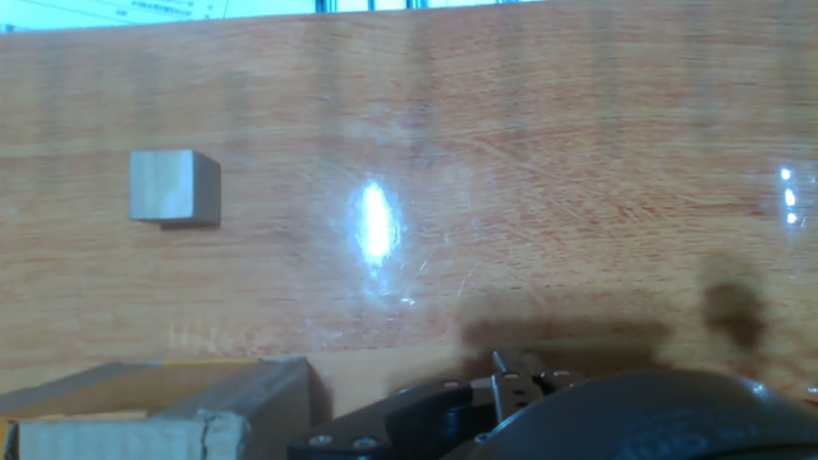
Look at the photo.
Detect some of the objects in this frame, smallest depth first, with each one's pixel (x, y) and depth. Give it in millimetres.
1. open cardboard box: [230, 409]; 169 mm
2. silver metal cube: [169, 188]; 251 mm

